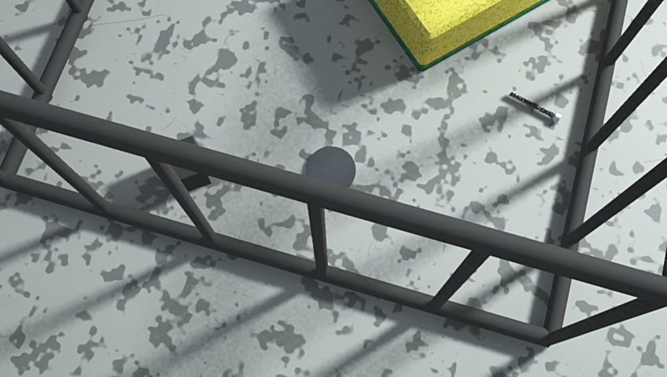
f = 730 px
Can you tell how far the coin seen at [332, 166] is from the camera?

I'd say 350 mm.

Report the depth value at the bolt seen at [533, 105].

It's 358 mm away.

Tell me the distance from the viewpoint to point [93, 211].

Estimated at 338 mm.

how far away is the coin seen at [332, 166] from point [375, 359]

92 mm

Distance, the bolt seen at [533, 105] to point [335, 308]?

138 mm

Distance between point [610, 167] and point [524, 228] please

Estimated: 53 mm.

